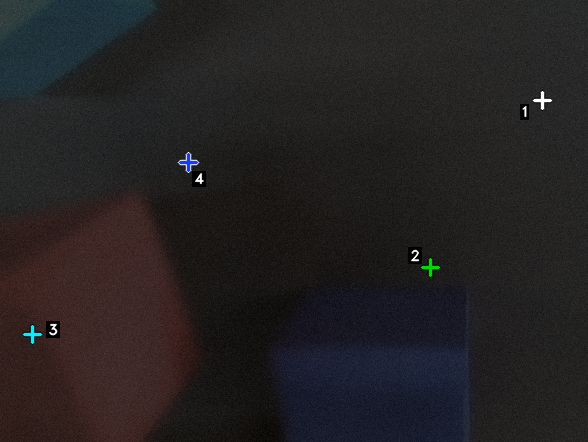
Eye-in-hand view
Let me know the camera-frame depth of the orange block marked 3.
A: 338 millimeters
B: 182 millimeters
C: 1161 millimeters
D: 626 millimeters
B: 182 millimeters
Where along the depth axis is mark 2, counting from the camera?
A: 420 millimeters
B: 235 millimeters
B: 235 millimeters
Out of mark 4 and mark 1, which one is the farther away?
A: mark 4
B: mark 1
A: mark 4
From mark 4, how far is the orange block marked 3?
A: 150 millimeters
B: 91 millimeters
B: 91 millimeters
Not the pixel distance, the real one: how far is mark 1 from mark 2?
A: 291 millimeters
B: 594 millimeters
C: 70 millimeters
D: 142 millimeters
C: 70 millimeters
